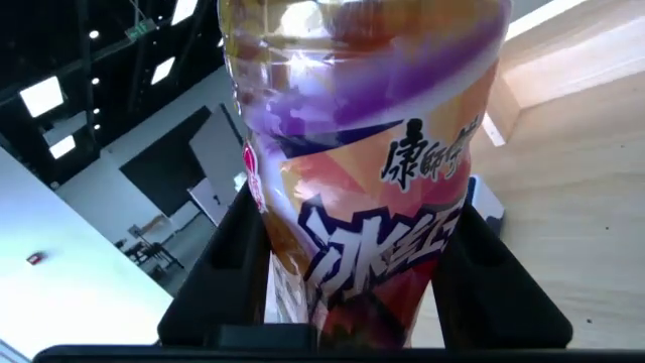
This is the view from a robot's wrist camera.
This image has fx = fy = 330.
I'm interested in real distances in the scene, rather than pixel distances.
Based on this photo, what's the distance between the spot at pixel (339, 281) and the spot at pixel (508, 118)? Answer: 0.573 m
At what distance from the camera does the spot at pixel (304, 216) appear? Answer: 0.076 m
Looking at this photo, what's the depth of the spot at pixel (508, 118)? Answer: 0.546 m
